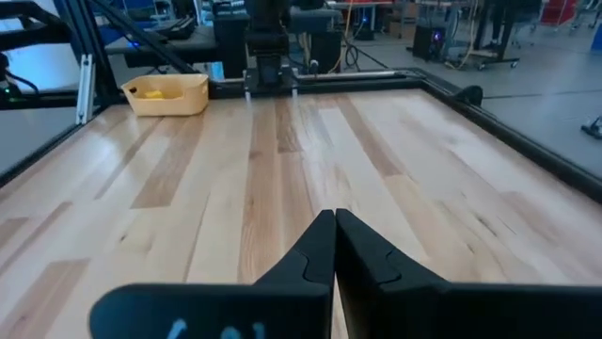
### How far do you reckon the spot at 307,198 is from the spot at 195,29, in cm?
108.2

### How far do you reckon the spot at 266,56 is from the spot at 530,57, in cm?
560.9

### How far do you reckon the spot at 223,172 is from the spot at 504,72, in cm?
495.4

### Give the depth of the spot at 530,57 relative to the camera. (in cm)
472.5

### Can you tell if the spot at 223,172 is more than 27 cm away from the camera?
Yes

